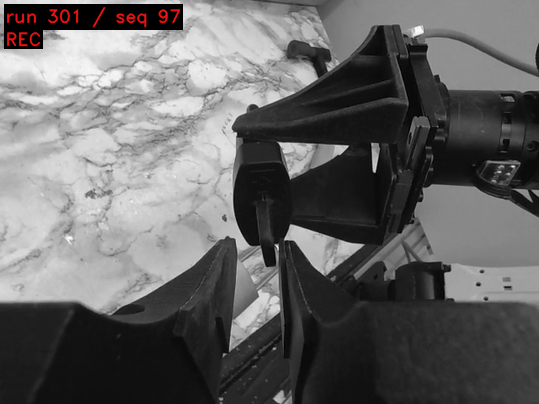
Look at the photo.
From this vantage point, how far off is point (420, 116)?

That's 162 millimeters.

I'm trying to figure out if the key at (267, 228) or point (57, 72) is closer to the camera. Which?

The nearer one is the key at (267, 228).

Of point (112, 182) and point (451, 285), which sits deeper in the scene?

The farther one is point (451, 285).

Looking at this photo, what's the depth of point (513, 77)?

The camera is 570 millimeters from point (513, 77).

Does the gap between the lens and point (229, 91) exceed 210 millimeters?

yes

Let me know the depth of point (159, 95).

Roughly 396 millimeters.

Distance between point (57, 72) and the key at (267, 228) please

approx 309 millimeters

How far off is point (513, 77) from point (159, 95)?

roughly 591 millimeters

